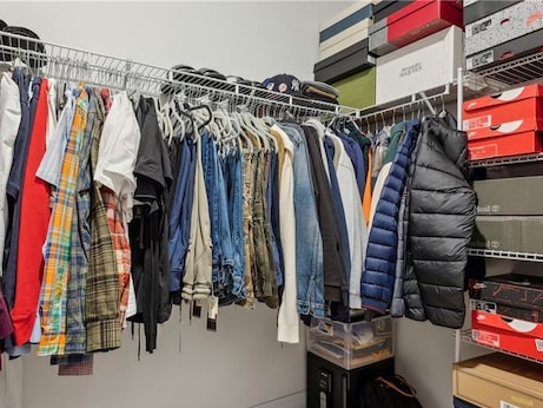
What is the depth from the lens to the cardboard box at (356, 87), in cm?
218.9
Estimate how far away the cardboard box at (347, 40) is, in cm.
221.1
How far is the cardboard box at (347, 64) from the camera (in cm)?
220.9
